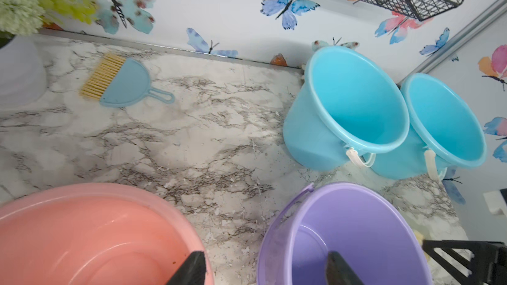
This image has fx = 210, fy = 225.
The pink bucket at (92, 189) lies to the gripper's left.
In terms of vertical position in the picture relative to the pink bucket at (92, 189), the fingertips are further down.
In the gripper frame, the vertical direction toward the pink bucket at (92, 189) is down.
